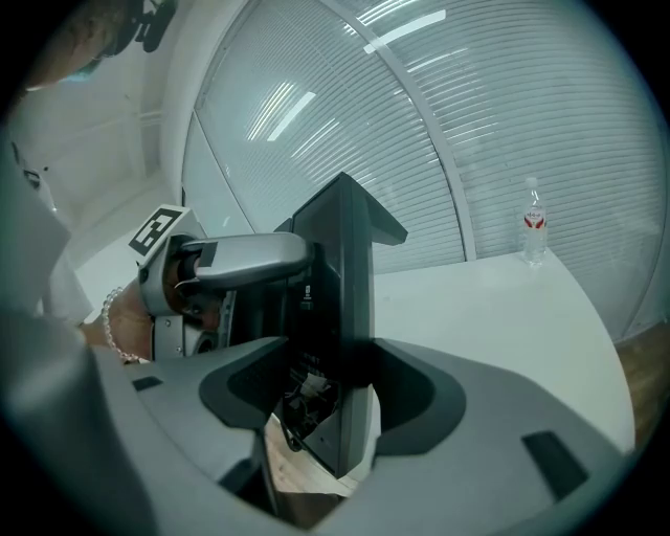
Find the real distance, not the image one, between the spot at (254,162) and the spot at (419,273). Measure in centimetres. Roughly is fine.
approximately 92 cm
Estimate depth: the spot at (359,274). Measure in centimetres. Roughly is fine.
approximately 10 cm
How much more depth does the spot at (239,149) have than the spot at (360,300) (centimetres)? Roughly is fine.
approximately 58 cm
Work out whether the spot at (419,273) or the spot at (254,162) is the more distant one.
the spot at (254,162)
